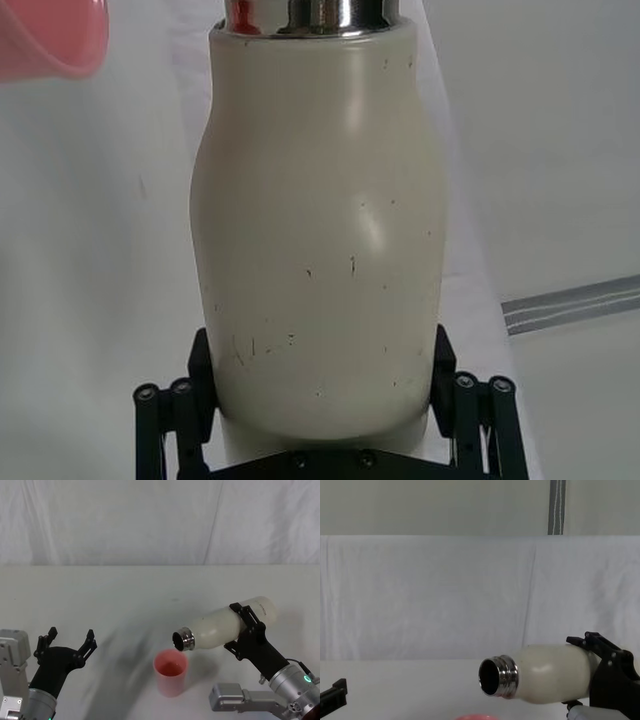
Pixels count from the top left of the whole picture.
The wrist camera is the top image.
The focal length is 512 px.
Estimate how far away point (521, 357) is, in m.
0.786
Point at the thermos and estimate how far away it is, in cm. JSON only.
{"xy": [323, 246], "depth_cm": 11.7}
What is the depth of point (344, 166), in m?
0.113
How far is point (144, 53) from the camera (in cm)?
46.8
